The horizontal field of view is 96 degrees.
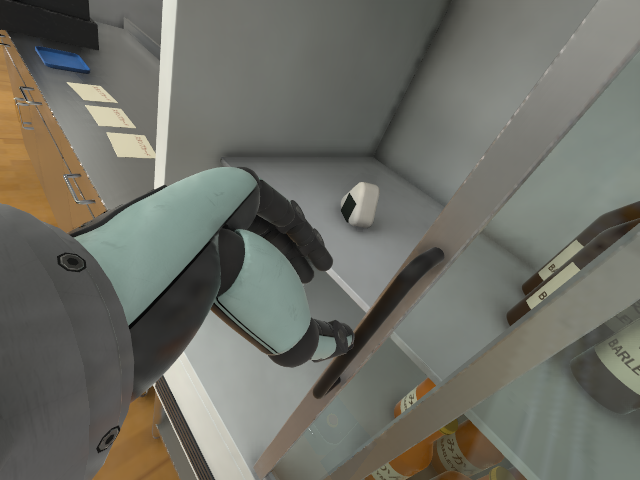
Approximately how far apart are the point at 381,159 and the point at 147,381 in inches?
29.28

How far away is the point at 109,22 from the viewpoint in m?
1.59

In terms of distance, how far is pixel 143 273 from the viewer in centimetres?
6.0

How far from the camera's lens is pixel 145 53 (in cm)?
144.1

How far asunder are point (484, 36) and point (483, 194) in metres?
0.58

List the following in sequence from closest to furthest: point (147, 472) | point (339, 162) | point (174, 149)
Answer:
point (174, 149), point (339, 162), point (147, 472)

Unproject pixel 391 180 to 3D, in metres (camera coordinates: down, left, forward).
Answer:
(-0.137, -0.164, 0.663)

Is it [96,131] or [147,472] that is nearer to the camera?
[96,131]

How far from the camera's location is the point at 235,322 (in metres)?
0.09

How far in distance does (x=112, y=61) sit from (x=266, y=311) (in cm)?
157.2

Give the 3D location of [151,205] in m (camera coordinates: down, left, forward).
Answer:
(-0.009, 0.045, 0.078)

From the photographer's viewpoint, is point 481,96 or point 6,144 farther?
point 6,144

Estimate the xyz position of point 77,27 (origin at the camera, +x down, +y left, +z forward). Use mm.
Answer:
(-829, 947, 1125)

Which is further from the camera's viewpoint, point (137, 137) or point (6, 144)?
point (6, 144)

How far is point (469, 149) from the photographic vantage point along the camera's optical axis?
0.60 metres

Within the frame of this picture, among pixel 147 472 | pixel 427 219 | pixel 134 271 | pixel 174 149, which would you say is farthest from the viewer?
pixel 147 472

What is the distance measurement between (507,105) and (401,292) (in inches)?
22.47

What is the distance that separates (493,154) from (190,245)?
14.2 centimetres

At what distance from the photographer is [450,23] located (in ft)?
1.89

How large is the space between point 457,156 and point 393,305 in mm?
567

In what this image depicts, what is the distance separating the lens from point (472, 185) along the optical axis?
0.15m

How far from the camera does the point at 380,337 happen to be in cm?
21.1

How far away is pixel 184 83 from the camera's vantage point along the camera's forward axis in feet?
1.14
